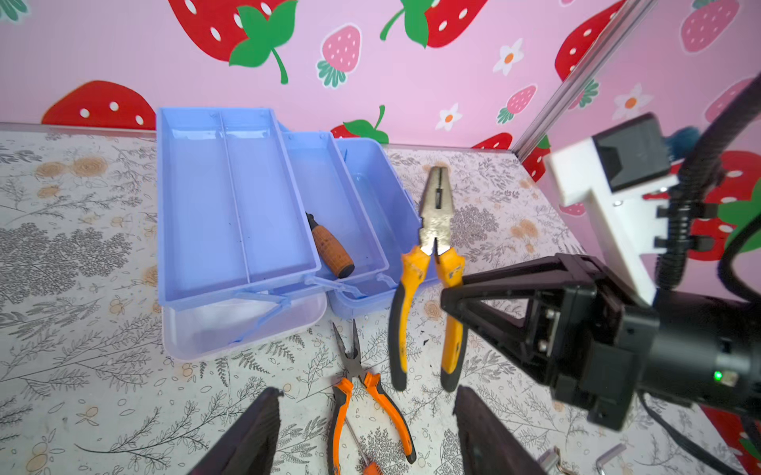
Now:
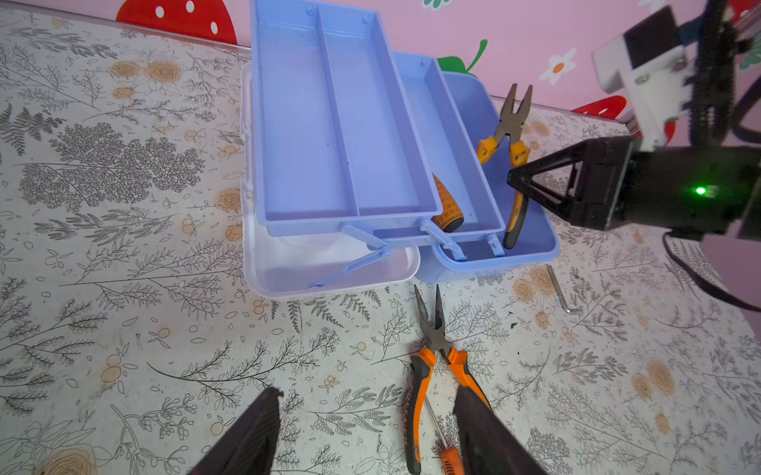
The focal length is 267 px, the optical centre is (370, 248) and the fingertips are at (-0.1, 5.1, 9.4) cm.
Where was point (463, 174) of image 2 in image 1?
[359, 224]
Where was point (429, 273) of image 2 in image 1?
[344, 310]
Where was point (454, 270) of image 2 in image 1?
[357, 306]
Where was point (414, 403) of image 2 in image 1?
[333, 429]
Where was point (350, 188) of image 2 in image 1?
[246, 259]
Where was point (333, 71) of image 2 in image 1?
[235, 161]
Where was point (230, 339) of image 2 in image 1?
[160, 404]
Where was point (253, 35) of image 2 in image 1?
[160, 140]
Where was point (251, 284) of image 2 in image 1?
[170, 352]
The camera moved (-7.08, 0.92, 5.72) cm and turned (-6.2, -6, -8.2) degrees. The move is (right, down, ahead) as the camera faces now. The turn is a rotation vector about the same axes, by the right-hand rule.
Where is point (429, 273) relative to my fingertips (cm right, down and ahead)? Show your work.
Same point in image 1: (344, 310)
Lens distortion: small
With the camera's turn undone = (344, 310) rotated by (6.2, 6, 8.2) degrees = (366, 278)
Shift in x = 366 - 429 = -63 px
Pixels from centre = 366 - 370 = -4 px
Depth = (focal length × move right - pixels from centre × move ahead) / shift = (267 × (-7.08) - (-4) × 5.72) / (-63) = (-1890.36 - (-22.88)) / (-63) = -1867.48 / (-63) = 29.6 cm
Right of the camera = (x - centre x) × depth / focal length = (429 - 370) × 29.6 / 267 = 6.5 cm
Down from the camera = (y - centre y) × depth / focal length = (273 - 248) × 29.6 / 267 = 2.8 cm
Offset = (right, down, depth) - fingertips = (6.5, 2.8, 29.6) - (-0.1, 5.1, 9.4) = (6.6, -2.3, 20.2) cm
If I closed now, would that point be between the fingertips? no
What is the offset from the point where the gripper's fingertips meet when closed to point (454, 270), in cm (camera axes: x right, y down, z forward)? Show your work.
Same point in image 1: (357, 306)
Lens distortion: small
With the camera's turn undone = (357, 306) rotated by (6.2, 6, 8.2) degrees = (379, 276)
Shift in x = 379 - 454 = -75 px
Pixels from centre = 379 - 370 = 9 px
Depth = (focal length × move right - pixels from centre × move ahead) / shift = (267 × (-7.08) - 9 × 5.72) / (-75) = (-1890.36 - 51.48) / (-75) = -1941.84 / (-75) = 25.9 cm
Right of the camera = (x - centre x) × depth / focal length = (454 - 370) × 25.9 / 267 = 8.1 cm
Down from the camera = (y - centre y) × depth / focal length = (270 - 248) × 25.9 / 267 = 2.1 cm
Offset = (right, down, depth) - fingertips = (8.1, 2.1, 25.9) - (-0.1, 5.1, 9.4) = (8.2, -3.0, 16.5) cm
If I closed now, would that point be between the fingertips? no
